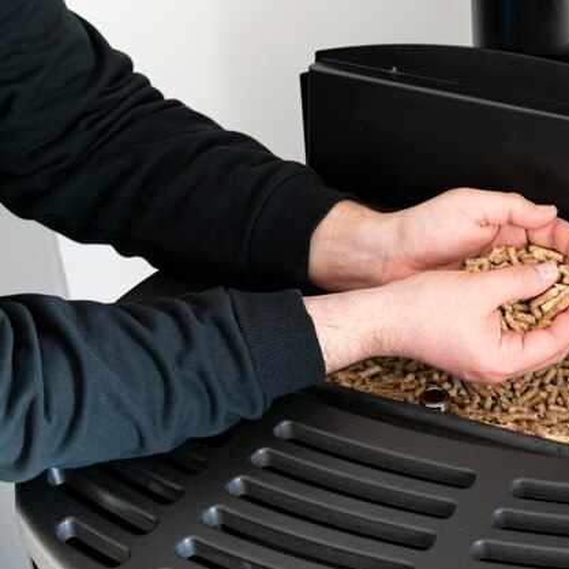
How far would I have to move to get from the black hopper lid at (x=549, y=156) to the sleeve cuff at (x=280, y=341) in a straight line?
Answer: Around 0.26 metres, point to point.
Tell me the distance from the viewpoint to the sleeve cuff at (x=280, y=341).
Answer: Roughly 1.36 metres.
